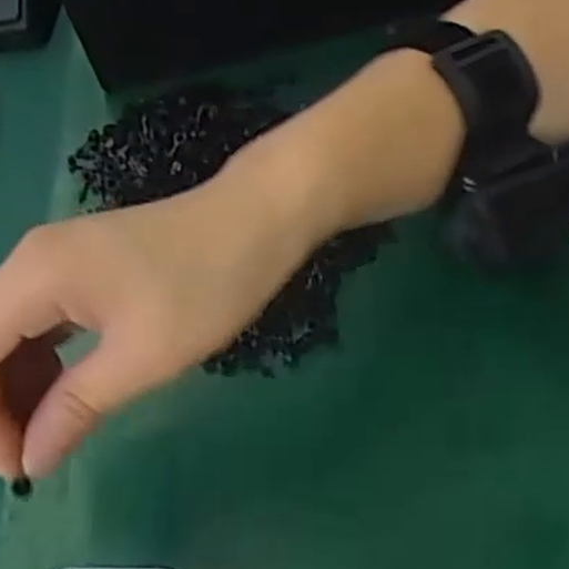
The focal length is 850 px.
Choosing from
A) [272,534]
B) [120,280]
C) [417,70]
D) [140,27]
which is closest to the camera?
[120,280]

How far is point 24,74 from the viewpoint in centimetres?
48.5

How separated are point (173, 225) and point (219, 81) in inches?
7.88

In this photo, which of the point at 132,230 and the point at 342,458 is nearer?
the point at 132,230

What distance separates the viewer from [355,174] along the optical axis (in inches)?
11.17

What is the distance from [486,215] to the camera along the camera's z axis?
11.94 inches

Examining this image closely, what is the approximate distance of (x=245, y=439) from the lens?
352 millimetres

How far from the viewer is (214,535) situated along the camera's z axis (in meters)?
0.335

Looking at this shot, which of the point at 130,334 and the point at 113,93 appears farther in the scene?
the point at 113,93

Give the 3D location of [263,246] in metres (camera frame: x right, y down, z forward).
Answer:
(-0.007, -0.012, 0.269)

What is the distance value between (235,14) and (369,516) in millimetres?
248

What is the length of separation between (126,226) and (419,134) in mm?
109

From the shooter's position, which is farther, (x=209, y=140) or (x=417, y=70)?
(x=209, y=140)

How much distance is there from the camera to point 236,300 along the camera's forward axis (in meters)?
0.269

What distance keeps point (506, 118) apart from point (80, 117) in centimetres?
27.0

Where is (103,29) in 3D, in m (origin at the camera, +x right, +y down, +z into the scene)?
(-0.089, -0.125, 0.413)

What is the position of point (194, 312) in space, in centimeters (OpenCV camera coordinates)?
(-2.8, 0.8, 26.4)

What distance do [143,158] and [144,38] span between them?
0.200 ft

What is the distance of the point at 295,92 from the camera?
0.447 m

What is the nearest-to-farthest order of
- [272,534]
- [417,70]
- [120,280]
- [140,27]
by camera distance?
1. [120,280]
2. [417,70]
3. [272,534]
4. [140,27]

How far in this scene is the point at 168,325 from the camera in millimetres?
262

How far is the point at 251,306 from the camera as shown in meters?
0.272

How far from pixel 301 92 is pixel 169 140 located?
78mm
